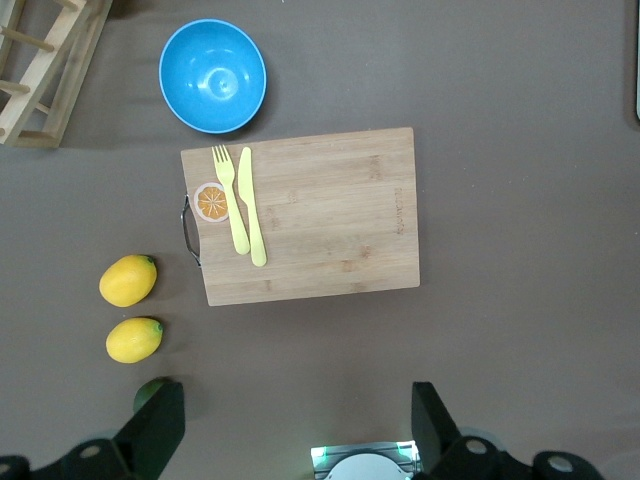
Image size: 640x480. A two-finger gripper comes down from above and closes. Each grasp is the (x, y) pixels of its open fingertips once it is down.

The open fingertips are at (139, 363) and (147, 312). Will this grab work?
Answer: Yes

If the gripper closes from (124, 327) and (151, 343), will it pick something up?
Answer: No

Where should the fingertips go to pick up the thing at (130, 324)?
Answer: [[115, 318], [159, 355]]

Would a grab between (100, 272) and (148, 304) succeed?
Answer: Yes

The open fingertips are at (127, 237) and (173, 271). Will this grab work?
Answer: No

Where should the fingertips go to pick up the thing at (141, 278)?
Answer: [[113, 255], [150, 301]]

